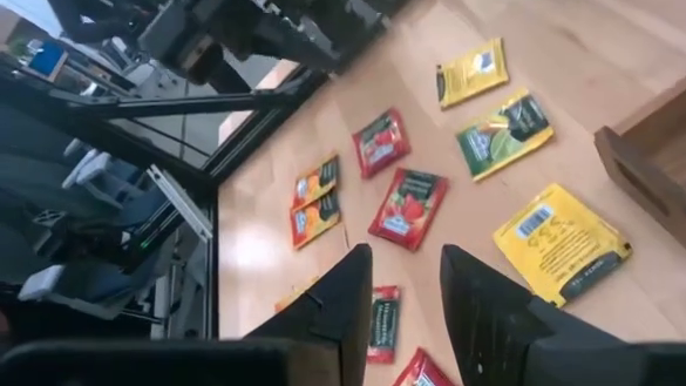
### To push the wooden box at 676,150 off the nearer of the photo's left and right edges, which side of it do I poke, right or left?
Left.

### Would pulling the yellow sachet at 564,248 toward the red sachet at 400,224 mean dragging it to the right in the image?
No.

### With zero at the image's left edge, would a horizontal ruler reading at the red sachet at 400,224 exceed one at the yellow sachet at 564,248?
No.

